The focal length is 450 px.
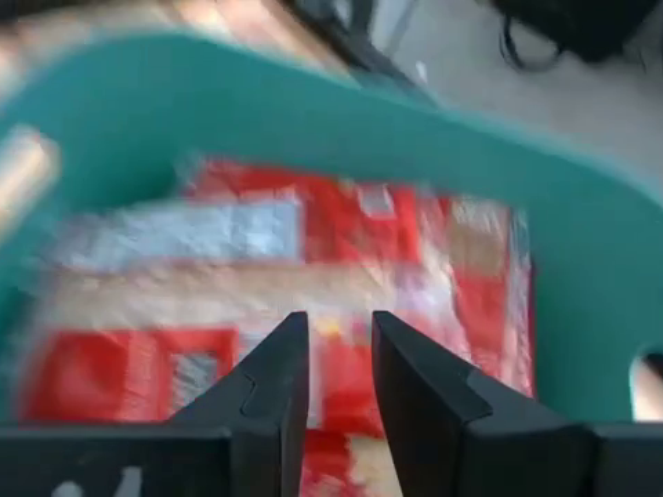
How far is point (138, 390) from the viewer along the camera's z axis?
15.3cm

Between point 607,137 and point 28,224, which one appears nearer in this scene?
point 28,224

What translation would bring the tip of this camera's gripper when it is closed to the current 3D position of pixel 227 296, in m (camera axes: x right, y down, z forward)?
(-0.042, 0.000, 0.059)

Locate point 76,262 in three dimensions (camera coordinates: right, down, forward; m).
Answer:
(-0.107, 0.006, 0.180)

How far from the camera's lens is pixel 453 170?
0.698 ft

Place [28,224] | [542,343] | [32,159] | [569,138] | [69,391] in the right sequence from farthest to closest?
1. [569,138]
2. [32,159]
3. [542,343]
4. [28,224]
5. [69,391]

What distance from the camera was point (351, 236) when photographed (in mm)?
189

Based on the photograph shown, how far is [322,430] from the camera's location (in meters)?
0.16

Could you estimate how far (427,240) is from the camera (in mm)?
195

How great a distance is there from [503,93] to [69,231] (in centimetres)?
210.6

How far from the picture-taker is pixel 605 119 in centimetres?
196.6

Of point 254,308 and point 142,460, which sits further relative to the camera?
point 254,308

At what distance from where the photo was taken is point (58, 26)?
379 mm

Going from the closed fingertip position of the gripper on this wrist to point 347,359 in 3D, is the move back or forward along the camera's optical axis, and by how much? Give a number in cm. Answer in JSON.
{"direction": "forward", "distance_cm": 5.3}

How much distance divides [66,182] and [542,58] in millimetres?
2457

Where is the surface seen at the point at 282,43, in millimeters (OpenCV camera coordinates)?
(-48, -198, 427)

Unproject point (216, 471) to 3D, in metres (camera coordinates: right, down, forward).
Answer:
(-0.009, 0.018, 0.035)

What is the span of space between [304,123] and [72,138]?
0.11 metres

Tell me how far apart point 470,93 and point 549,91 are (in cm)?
38.0

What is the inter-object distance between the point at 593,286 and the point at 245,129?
0.626ft

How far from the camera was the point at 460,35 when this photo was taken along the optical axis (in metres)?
2.22

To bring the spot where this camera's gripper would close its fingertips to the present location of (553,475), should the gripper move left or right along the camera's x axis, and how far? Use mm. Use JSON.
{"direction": "right", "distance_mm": 19}

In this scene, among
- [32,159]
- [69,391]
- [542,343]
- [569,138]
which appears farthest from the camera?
[569,138]

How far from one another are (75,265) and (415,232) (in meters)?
0.14

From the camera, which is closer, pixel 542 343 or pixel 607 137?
pixel 542 343

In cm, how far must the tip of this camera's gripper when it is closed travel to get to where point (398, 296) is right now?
7.1

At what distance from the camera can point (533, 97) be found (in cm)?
200.1
